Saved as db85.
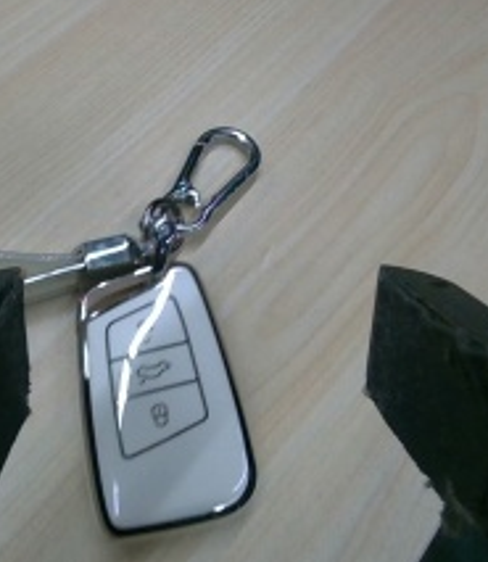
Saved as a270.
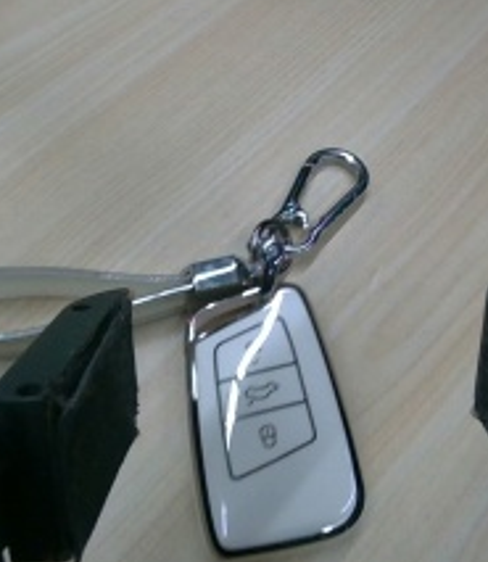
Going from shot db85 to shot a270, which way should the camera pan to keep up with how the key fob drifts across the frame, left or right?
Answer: right
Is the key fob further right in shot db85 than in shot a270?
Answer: no
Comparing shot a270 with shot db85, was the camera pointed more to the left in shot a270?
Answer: yes
